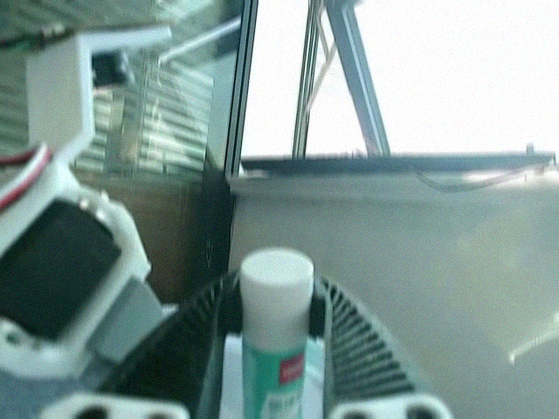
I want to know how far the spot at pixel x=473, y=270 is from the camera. Estimated at 0.428 meters.
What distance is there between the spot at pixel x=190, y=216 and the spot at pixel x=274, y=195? Somewhere around 0.178 meters.
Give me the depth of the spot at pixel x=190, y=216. 0.711 meters, roughly.
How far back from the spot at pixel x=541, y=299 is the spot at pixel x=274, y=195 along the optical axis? I'd say 0.249 meters.
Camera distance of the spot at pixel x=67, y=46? Roughly 0.168 meters from the viewpoint.
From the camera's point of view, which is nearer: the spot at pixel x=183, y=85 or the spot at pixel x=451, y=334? The spot at pixel x=451, y=334 is nearer the lens.
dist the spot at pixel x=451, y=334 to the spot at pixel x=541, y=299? My estimate is 0.102 meters.
